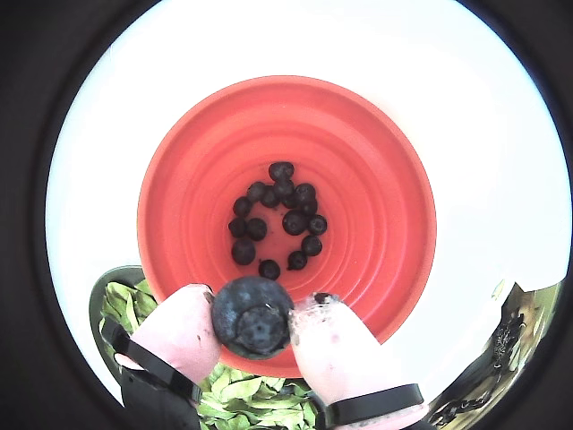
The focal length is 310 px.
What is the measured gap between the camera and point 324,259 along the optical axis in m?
0.211

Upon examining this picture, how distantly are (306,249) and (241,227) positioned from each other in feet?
0.153

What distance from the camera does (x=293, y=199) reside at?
0.674 feet

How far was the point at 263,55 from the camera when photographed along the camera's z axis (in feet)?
0.602

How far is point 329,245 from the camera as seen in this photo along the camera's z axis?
0.691 feet

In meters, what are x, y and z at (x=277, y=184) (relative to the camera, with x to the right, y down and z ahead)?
(0.011, -0.033, 0.203)

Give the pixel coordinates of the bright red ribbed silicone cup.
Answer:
(385,170)

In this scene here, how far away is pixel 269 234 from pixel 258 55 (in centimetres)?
10.9

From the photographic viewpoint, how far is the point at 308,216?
20.9cm

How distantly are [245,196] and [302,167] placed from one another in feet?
0.137

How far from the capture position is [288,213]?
0.208 meters

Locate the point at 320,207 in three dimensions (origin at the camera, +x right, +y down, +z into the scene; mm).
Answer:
(40, -19, 210)

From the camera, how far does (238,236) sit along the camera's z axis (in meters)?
0.206

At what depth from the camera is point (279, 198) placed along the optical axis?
0.205 meters
